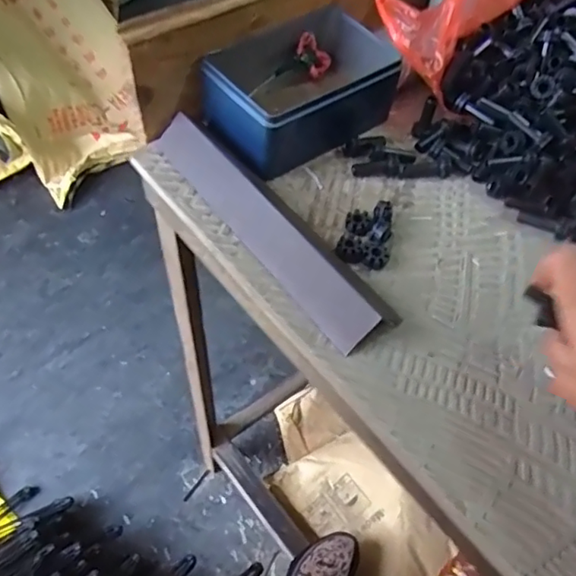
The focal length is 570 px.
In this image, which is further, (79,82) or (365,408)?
(79,82)

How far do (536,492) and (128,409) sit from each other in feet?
3.307

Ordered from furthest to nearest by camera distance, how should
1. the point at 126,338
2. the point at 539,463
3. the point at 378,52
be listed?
1. the point at 126,338
2. the point at 378,52
3. the point at 539,463

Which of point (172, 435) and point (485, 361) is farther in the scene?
point (172, 435)

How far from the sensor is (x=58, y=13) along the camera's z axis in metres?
1.745

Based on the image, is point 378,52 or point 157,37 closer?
point 157,37

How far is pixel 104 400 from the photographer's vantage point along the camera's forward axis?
1.217m

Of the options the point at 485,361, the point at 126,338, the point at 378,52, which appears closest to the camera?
the point at 485,361

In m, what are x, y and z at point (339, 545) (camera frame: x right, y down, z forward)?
(0.081, 0.405, 0.893)

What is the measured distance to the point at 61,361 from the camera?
1.290m

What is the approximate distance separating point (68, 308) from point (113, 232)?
10.15 inches

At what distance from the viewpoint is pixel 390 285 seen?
1.333 ft

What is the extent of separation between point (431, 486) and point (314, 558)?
632 millimetres

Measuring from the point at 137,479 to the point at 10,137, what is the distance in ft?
2.953

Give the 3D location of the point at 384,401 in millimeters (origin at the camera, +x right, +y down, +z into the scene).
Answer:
(60, 70, 351)

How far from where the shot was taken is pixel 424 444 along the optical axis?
0.334 metres

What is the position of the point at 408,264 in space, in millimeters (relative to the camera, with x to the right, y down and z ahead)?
(89, -18, 419)

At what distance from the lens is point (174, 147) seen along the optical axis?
0.472 meters

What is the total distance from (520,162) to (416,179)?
8.1 centimetres

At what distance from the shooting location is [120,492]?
1097mm

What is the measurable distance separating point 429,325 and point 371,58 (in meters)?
0.284

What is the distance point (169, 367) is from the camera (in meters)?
1.263

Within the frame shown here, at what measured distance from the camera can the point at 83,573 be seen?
872mm
